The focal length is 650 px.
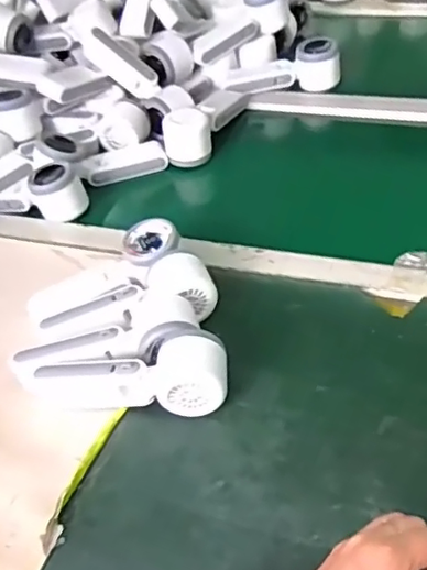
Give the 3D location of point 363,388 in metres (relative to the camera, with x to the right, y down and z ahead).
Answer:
(0.128, 0.089, 0.543)

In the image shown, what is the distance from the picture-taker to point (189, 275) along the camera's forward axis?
2.004ft

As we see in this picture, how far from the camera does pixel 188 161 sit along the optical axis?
0.863 metres

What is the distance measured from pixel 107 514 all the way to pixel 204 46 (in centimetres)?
71.2

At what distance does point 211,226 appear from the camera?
3.052ft

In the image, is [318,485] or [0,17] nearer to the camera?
[318,485]

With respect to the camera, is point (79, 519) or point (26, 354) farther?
point (26, 354)

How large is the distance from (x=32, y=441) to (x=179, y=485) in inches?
5.49

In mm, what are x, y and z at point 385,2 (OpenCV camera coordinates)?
(309, -496, 1233)

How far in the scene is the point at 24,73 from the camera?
0.918m

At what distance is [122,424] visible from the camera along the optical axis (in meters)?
0.550

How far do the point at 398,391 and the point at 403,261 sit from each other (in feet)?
0.539

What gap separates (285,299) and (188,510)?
23.8cm

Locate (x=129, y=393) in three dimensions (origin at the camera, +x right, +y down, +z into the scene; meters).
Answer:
(-0.072, 0.093, 0.549)

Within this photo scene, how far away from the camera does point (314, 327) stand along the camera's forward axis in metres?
0.606

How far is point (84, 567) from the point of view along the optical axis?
45.5 cm

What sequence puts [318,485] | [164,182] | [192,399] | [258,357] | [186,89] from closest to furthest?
[318,485], [192,399], [258,357], [164,182], [186,89]

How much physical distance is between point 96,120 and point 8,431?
48.7cm

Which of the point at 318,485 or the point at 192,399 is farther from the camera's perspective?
the point at 192,399

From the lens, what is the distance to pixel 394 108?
0.937 metres

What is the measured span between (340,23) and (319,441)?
960 mm

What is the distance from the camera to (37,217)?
0.815m

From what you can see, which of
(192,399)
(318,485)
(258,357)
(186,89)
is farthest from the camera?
(186,89)
